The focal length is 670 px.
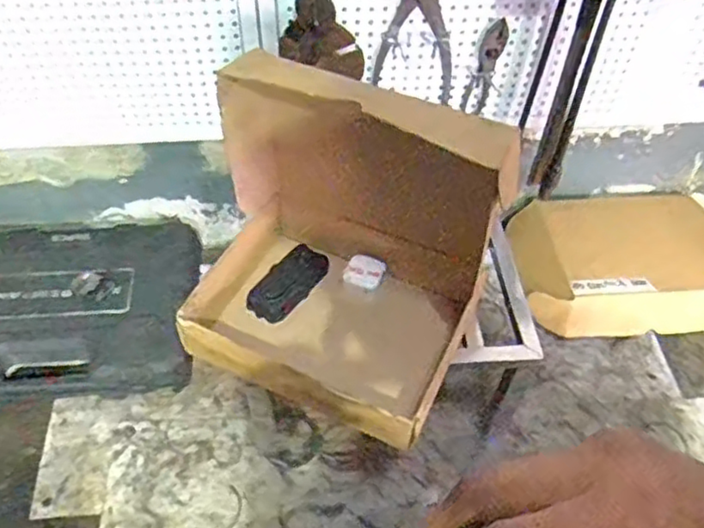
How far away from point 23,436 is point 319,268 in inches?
18.95

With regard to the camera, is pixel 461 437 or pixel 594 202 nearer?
pixel 461 437

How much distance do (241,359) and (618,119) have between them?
0.676m

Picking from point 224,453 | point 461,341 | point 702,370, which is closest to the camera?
point 461,341

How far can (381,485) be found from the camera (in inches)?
34.22

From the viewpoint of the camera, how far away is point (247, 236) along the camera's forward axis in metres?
0.770

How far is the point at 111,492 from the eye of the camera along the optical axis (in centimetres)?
85.8

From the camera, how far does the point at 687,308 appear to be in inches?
40.21

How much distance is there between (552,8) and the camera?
0.802 meters

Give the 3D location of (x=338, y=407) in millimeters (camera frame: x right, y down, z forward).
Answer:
(-13, 139, 645)

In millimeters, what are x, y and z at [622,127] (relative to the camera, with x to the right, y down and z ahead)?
(410, -206, 1017)

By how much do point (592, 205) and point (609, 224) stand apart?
0.145ft

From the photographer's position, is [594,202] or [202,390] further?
[594,202]

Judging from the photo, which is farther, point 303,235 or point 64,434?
point 64,434

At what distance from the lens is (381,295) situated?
79.9cm

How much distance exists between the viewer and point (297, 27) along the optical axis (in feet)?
2.483

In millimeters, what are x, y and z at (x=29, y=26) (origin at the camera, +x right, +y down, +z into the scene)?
(-382, -282, 780)

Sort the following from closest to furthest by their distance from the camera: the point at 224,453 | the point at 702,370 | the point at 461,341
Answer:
the point at 461,341, the point at 224,453, the point at 702,370

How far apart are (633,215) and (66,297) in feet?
2.989

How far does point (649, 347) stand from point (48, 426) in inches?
34.99

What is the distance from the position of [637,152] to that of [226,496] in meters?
0.818

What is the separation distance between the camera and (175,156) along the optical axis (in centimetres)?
100.9

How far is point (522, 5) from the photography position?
808 mm
